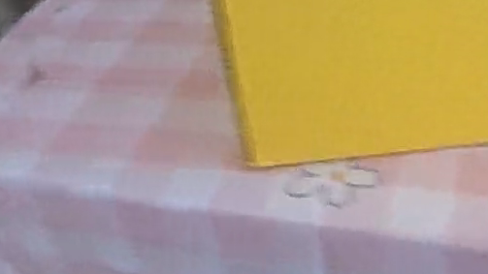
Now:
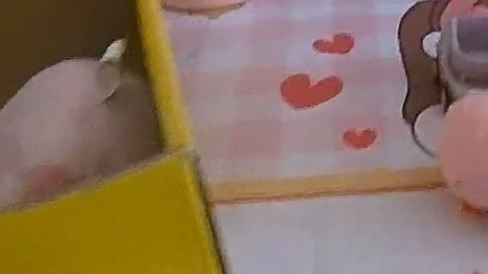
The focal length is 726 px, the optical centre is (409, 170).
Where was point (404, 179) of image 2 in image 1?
out of view
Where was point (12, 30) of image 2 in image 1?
out of view
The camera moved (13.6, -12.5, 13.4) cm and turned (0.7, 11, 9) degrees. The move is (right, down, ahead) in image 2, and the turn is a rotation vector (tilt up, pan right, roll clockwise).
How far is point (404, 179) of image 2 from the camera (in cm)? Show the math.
Match in image 1: out of view, so can't triangulate
Depth ~ 33.0 cm
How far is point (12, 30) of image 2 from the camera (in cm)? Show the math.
Match in image 1: out of view, so can't triangulate
Depth ~ 31.8 cm
